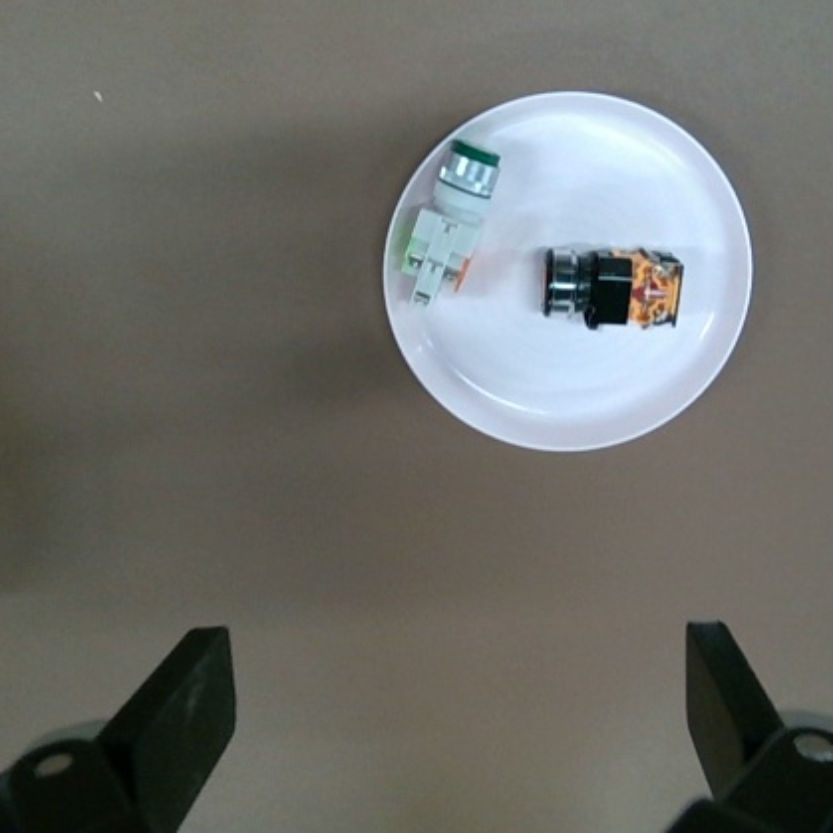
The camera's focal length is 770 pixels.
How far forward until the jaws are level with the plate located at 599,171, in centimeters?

23.4

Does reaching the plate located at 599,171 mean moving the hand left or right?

right

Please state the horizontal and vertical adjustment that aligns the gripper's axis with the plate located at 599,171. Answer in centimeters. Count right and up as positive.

(5.8, 12.6)

